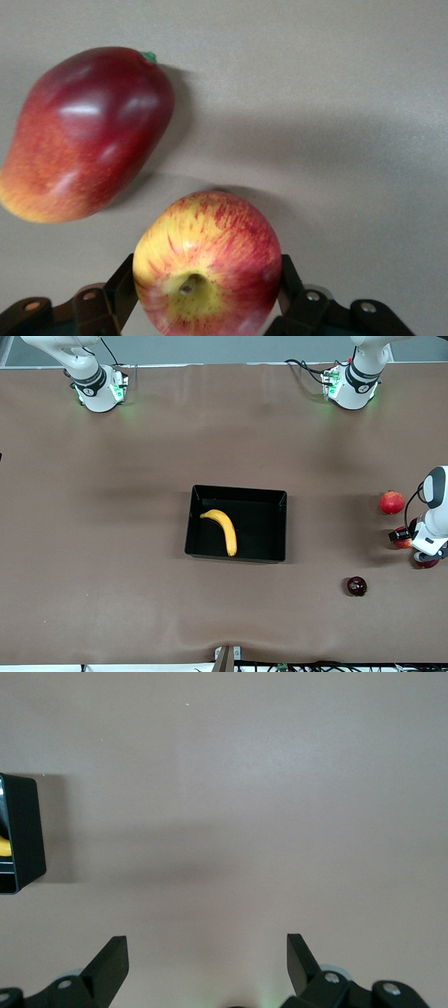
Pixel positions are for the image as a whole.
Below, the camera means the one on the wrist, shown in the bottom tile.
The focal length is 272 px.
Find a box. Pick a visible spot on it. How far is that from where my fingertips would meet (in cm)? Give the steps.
Where the fingertips would meet: at (208, 939), depth: about 16.4 cm
Box: at (22, 833), depth: about 54.0 cm
Ahead = object depth - fingertip depth = 54.0 - 16.4 = 37.6 cm
Right of the fingertips: about -39.9 cm
Down from the fingertips: about -7.4 cm
Total distance = sqrt(ahead^2 + right^2 + down^2) = sqrt(37.6^2 + (-39.9)^2 + (-7.4)^2) = 55.3 cm
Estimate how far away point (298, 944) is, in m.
0.13
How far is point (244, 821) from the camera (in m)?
0.61
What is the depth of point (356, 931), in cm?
65.2
